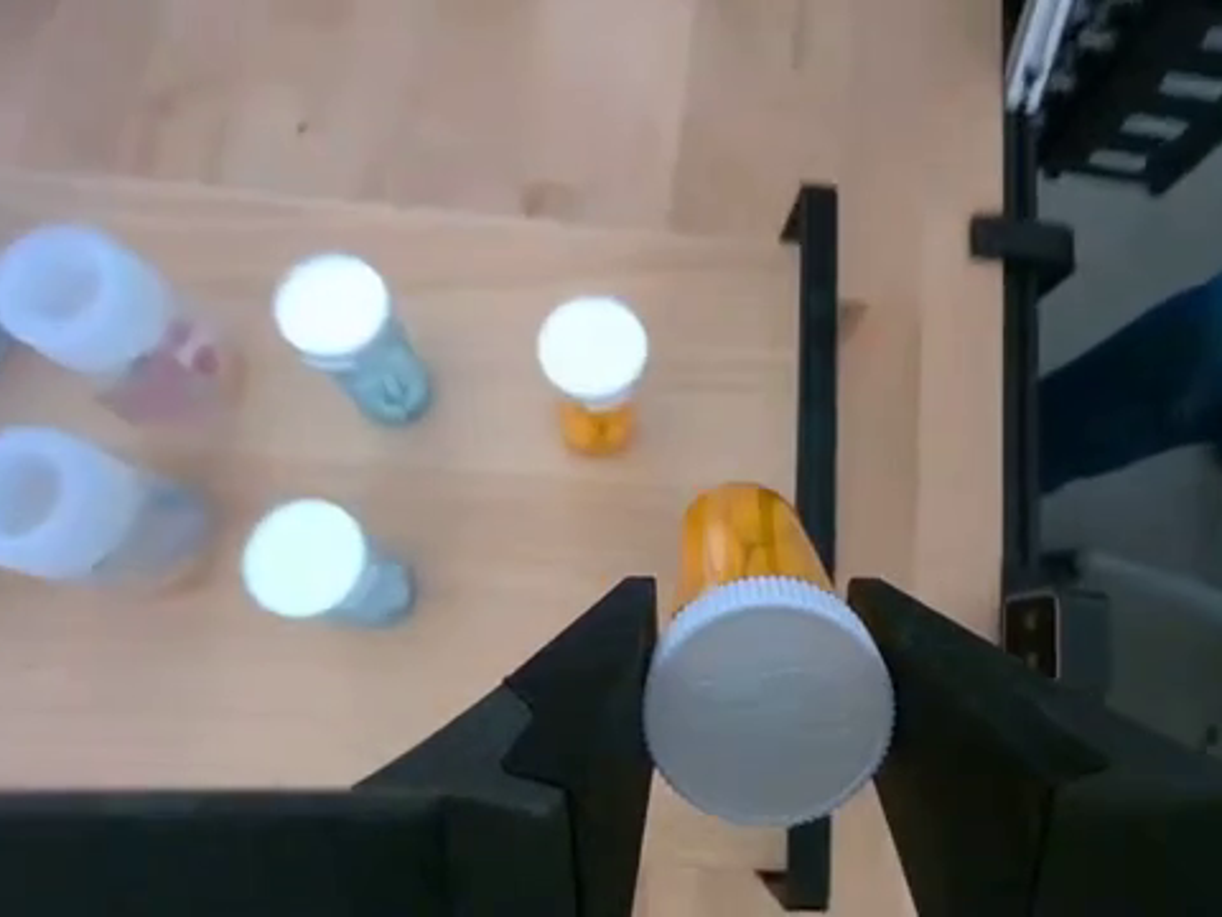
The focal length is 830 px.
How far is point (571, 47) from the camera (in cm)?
45.2
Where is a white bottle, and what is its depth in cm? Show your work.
Position in the image: (57, 513)
Endpoints: (56, 579), (91, 446)
Apparent size = sqrt((91 - 56)^2 + (579 - 446)^2) = 138 px
True size: about 3.1 cm
Depth = focal length * true size / apparent size = 830 * 3.1 / 138 = 18.6 cm
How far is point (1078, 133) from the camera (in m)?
0.59
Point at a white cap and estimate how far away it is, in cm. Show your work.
Position in the image: (770, 683)
Endpoints: (645, 703), (892, 703)
Apparent size = 892 - 645 = 247 px
True size: about 2.4 cm
Depth = focal length * true size / apparent size = 830 * 2.4 / 247 = 8.1 cm
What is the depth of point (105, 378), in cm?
20.7
